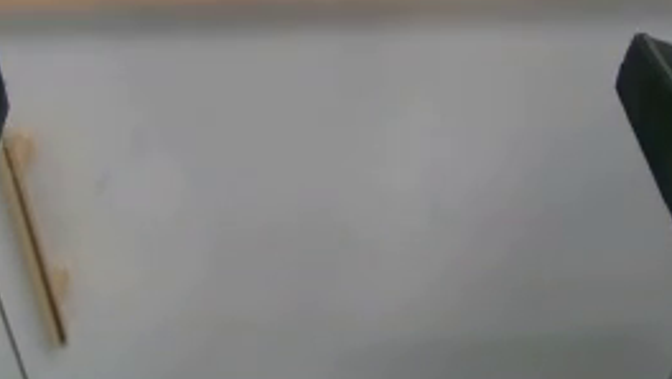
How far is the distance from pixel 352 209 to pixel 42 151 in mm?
152

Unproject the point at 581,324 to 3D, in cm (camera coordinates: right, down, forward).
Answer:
(13.9, 7.6, 50.4)

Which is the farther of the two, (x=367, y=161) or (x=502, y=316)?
(x=502, y=316)

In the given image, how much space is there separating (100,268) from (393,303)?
161 mm

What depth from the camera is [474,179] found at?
1.340ft

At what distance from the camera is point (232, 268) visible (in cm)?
43.9

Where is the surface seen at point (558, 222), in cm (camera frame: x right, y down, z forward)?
(11.1, 1.6, 43.8)

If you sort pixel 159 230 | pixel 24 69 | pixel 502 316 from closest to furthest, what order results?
pixel 24 69, pixel 159 230, pixel 502 316

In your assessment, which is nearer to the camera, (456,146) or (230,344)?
(456,146)

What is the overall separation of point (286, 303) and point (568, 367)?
0.619 feet

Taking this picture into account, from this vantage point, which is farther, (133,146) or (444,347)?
(444,347)

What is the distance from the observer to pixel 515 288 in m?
0.474

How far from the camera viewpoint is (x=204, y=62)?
1.113 feet

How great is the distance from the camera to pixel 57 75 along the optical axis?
33.6 centimetres

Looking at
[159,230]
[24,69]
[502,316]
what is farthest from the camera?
[502,316]

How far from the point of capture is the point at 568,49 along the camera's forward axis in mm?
357

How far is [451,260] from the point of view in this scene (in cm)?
45.1

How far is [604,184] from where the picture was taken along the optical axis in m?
0.421

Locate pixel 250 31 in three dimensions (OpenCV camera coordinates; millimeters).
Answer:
(-35, -64, 331)

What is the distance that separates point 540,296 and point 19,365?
0.303 metres

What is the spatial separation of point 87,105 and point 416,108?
0.473ft

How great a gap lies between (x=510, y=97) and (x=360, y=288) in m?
0.144

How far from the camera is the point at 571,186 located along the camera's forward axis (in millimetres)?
420
